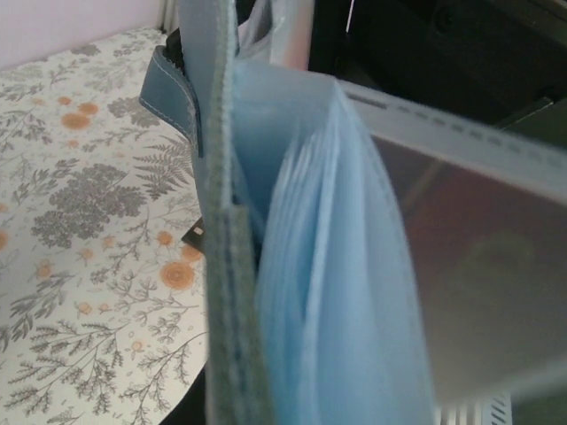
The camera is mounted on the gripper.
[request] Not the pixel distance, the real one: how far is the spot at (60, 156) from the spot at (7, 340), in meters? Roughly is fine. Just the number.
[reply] 0.26
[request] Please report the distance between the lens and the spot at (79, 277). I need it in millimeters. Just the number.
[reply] 401
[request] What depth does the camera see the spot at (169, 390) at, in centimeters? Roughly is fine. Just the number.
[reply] 36
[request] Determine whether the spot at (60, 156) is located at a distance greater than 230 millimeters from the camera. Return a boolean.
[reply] True
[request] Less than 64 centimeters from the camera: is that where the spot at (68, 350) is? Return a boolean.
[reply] True
